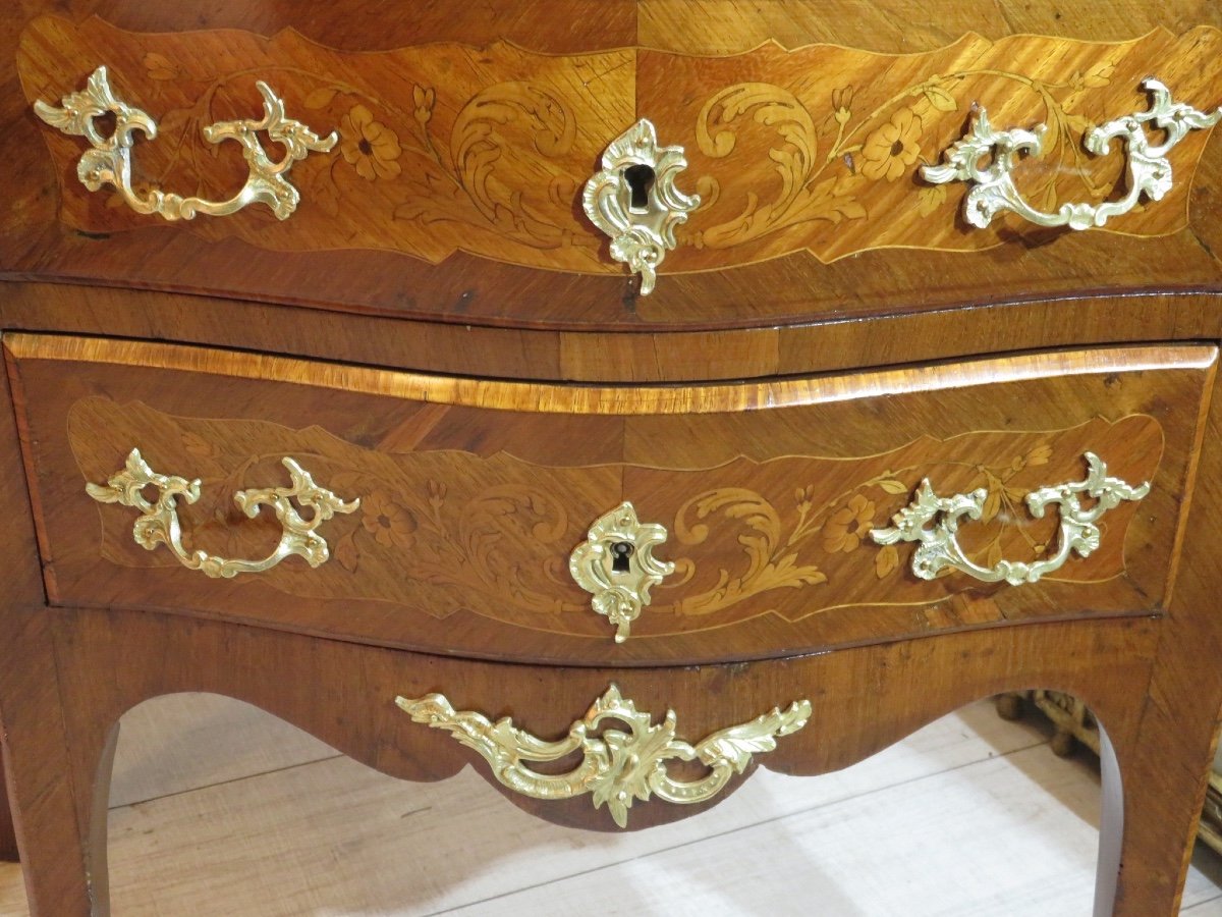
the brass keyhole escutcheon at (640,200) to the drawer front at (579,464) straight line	13.6 centimeters
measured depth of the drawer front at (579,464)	97.1 centimeters
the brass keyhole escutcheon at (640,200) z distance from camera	91.9 centimeters
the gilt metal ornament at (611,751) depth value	104.7 centimeters
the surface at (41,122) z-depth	95.3 centimeters
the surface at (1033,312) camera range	98.0 centimeters
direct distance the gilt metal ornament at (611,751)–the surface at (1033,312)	31.6 centimeters
